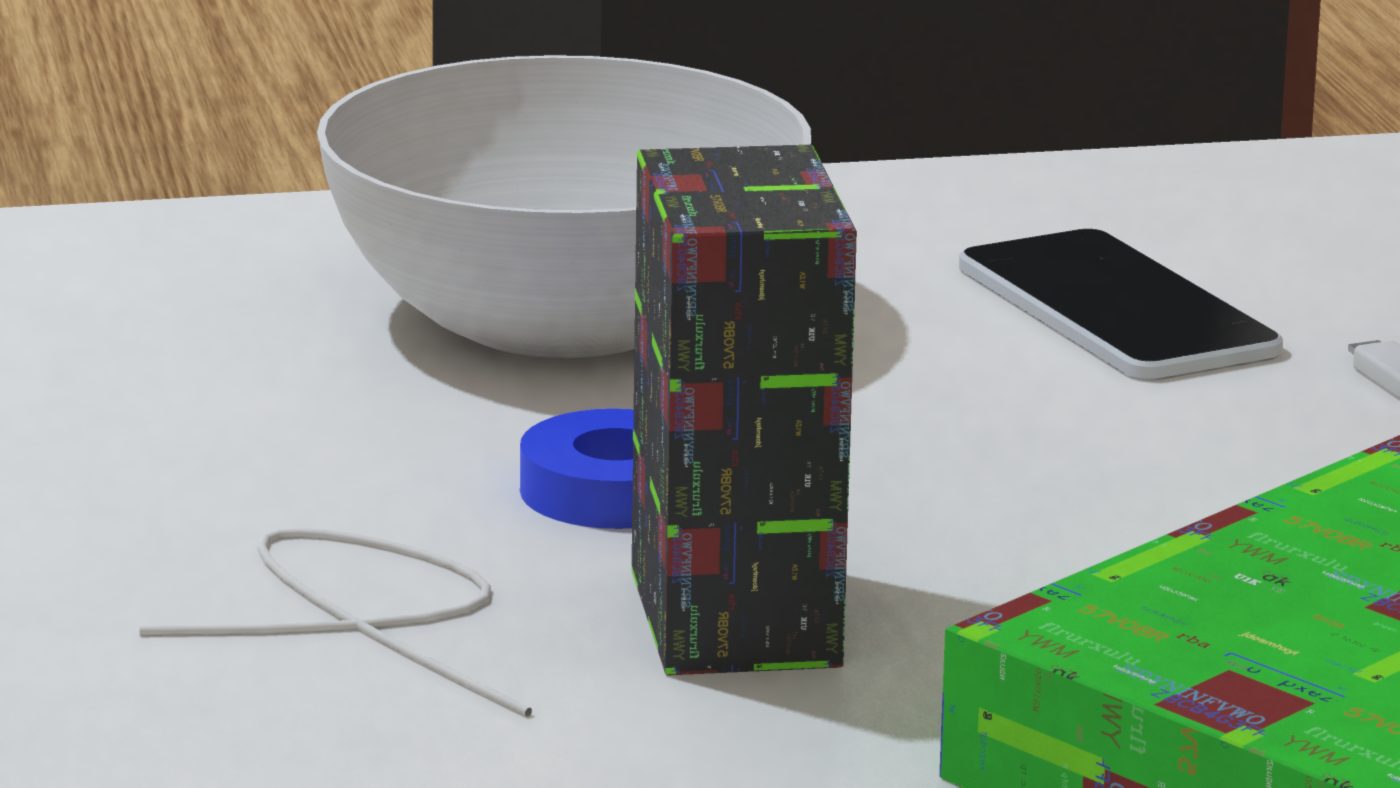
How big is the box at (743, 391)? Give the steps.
True span ≈ 18.1 cm
Endpoints: (740, 671), (747, 146)
Span in the image = √((747 - 740)² + (671 - 146)²) = 525 px
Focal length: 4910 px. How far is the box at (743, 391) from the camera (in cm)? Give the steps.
Distance = focal length × true span / span in the image = 4910 × 18.1 / 525 = 169.3 cm
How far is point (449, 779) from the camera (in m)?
1.60
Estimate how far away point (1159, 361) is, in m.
1.94
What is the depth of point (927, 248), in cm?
208.5
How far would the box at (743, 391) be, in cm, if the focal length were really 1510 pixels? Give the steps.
Distance = focal length × true span / span in the image = 1510 × 18.1 / 525 = 52.1 cm
